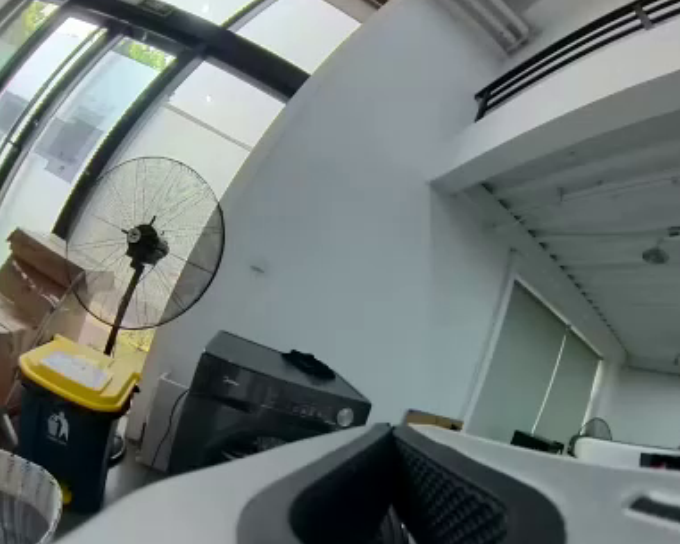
For my depth test, please say which of the spot at [486, 106] and the pedestal fan at [147, 241] is the farther object. Return JSON.
Answer:
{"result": "spot at [486, 106]"}
Find the distance between the spot at [475, 421] and the camera. In m, please. Return JSON.
Answer:
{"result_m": 2.26}
The spot at [359, 197]: less than 1 metre from camera? Return JSON.
Answer:
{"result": false}
What's the camera depth reading for the spot at [625, 379] in m? Return JSON.
Answer:
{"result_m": 3.08}
Depth estimate for the spot at [406, 47], please. In m, please. Return JSON.
Answer:
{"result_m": 2.02}
